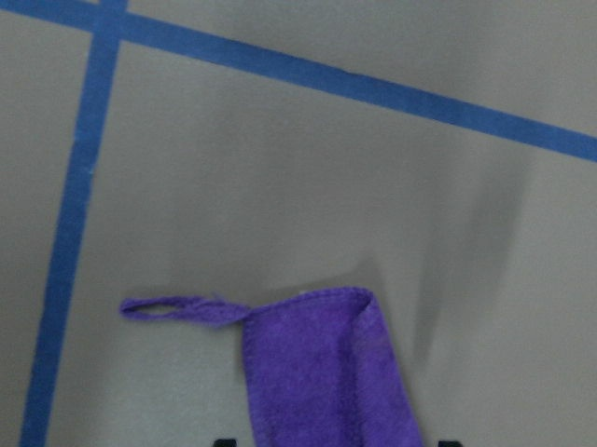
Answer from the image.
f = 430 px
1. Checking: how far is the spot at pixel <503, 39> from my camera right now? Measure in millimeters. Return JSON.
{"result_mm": 172}
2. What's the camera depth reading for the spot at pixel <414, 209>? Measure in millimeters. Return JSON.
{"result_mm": 178}
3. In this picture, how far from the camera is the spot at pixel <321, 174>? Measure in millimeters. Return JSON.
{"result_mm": 172}
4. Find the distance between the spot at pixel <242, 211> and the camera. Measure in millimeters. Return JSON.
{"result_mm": 170}
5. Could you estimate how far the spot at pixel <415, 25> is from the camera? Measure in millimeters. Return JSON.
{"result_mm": 168}
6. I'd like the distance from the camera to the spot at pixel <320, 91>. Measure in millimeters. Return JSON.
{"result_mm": 167}
